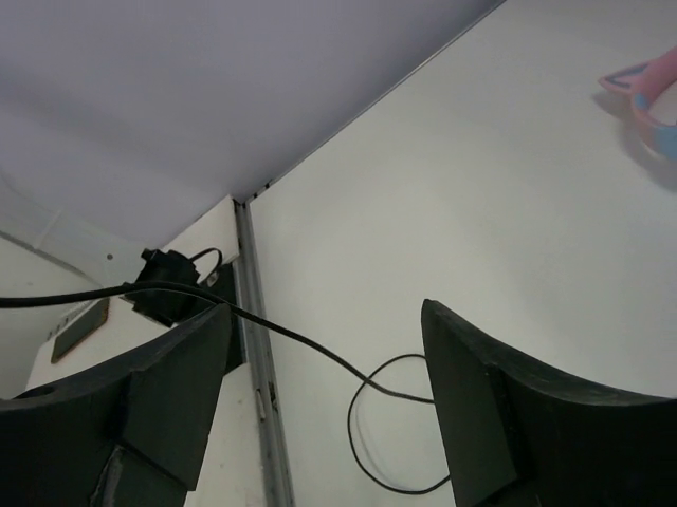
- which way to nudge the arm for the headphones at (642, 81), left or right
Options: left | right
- right
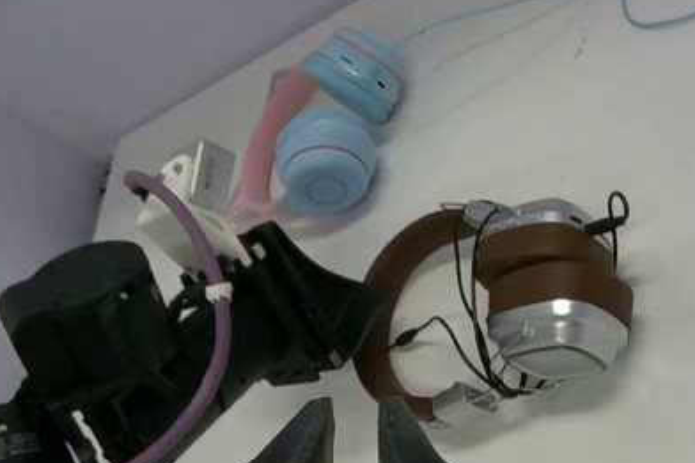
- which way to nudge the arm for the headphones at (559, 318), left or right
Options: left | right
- right
